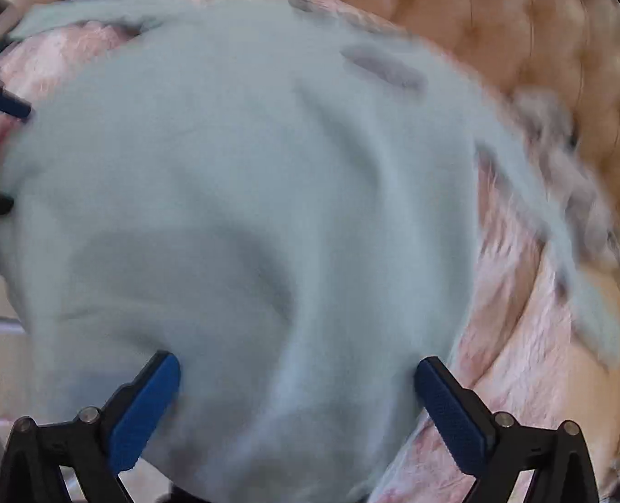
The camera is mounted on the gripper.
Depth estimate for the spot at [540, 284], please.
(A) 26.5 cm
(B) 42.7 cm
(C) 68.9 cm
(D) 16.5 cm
(D) 16.5 cm

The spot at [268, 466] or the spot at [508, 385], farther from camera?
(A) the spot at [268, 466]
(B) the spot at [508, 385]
(B) the spot at [508, 385]

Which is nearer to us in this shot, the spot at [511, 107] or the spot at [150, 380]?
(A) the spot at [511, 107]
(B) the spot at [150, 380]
(B) the spot at [150, 380]

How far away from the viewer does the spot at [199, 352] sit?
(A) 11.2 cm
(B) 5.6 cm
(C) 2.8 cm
(A) 11.2 cm

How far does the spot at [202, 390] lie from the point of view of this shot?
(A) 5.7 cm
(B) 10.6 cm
(B) 10.6 cm

